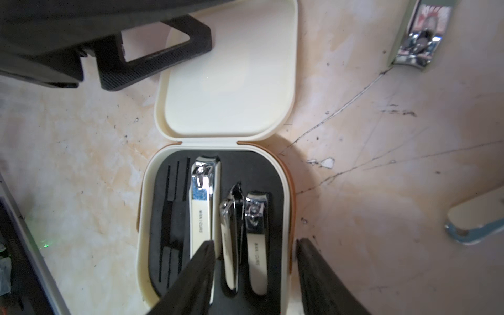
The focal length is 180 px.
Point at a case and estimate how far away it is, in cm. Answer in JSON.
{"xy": [224, 101], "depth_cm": 13.0}
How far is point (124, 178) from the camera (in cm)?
16.4
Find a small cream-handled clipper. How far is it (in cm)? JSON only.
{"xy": [205, 169], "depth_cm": 10.8}
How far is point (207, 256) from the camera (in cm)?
9.0
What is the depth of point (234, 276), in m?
0.100
